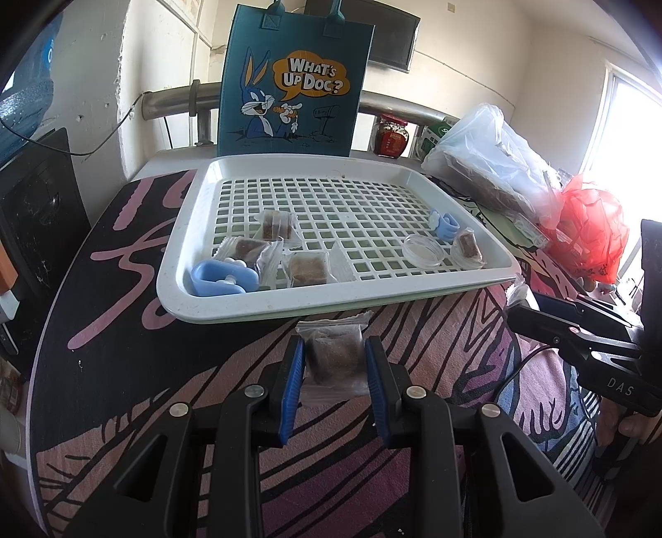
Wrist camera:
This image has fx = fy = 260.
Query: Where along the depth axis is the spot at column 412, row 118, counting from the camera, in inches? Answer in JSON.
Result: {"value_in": 20.8}
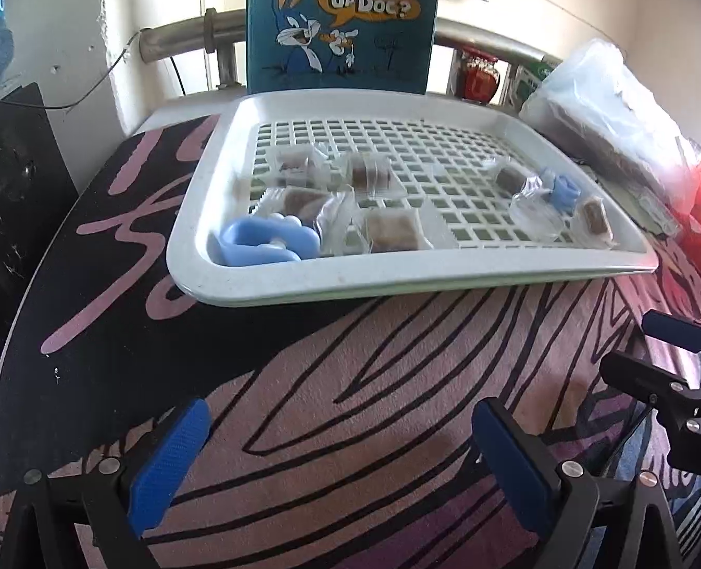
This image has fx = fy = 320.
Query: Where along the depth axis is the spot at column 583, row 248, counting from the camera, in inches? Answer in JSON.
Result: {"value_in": 7.2}
